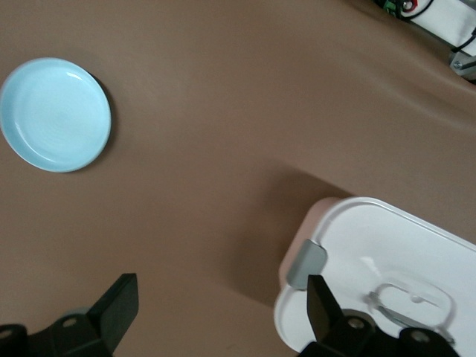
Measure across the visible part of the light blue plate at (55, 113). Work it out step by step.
Physical span ≈ 18.7 cm
Opposite edges: (55, 59), (55, 171)
Span in the image = 171 - 59 = 112 px
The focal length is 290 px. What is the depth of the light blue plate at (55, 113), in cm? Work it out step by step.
Depth = focal length * physical span / span in the image = 290 * 18.7 / 112 = 48.4 cm
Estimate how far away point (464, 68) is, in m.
0.480
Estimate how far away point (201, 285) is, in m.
0.540
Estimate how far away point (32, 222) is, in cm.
51.9
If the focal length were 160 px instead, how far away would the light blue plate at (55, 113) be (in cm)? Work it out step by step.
Depth = focal length * physical span / span in the image = 160 * 18.7 / 112 = 26.7 cm
